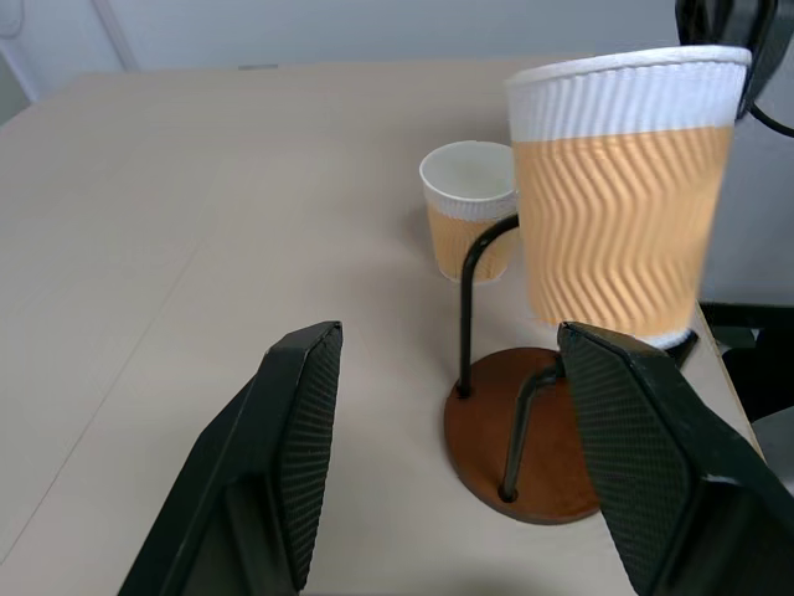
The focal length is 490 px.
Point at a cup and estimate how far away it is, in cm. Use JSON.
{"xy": [622, 135], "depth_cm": 15.0}
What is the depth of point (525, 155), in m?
0.174
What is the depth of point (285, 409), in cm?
6.8
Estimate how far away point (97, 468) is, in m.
0.294
